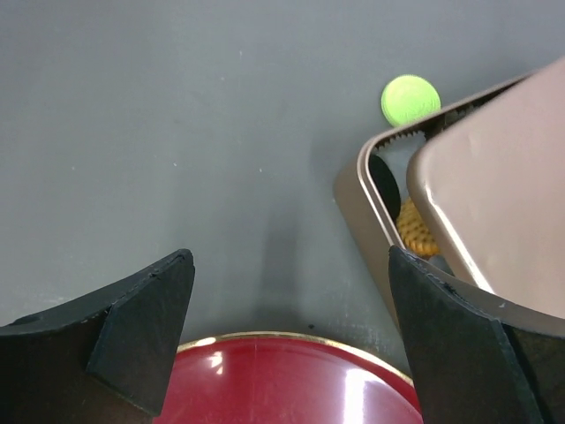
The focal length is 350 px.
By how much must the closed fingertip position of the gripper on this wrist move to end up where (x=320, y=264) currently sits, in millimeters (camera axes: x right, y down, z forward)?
(22, 16, 84)

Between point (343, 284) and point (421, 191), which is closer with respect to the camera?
point (421, 191)

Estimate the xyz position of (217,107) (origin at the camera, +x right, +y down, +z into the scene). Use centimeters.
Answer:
(-4.9, -7.4, 24.4)

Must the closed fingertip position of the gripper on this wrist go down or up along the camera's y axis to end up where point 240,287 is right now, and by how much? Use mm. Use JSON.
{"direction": "down", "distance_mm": 30}

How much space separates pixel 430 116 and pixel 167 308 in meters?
0.170

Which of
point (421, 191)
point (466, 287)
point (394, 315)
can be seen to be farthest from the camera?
point (394, 315)

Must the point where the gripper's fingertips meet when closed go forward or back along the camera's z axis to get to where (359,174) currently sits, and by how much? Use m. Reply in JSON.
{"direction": "forward", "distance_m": 0.044}

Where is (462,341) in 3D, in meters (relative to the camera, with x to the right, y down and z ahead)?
(0.043, 0.032, 0.084)

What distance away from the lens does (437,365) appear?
0.322ft

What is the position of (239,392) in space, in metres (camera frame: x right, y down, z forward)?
(-0.029, 0.111, 0.211)

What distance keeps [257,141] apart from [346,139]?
0.065m

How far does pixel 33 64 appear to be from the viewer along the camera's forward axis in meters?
0.234

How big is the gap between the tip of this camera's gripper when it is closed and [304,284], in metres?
0.086

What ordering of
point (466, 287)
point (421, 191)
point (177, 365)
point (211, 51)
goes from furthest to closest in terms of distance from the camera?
point (211, 51)
point (177, 365)
point (421, 191)
point (466, 287)

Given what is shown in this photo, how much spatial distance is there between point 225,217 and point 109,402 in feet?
0.508

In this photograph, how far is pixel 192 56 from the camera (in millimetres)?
248

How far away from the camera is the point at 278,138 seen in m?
0.245

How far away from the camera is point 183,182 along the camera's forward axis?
0.761ft

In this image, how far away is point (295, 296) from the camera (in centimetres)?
22.8

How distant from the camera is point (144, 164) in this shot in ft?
0.758

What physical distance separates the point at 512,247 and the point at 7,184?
29.9cm

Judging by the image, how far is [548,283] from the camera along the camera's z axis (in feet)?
0.566

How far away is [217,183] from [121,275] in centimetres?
8.5

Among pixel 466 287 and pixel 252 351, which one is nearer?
pixel 466 287

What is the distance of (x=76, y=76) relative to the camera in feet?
0.774

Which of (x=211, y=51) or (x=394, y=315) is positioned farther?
(x=211, y=51)

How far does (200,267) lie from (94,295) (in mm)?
132
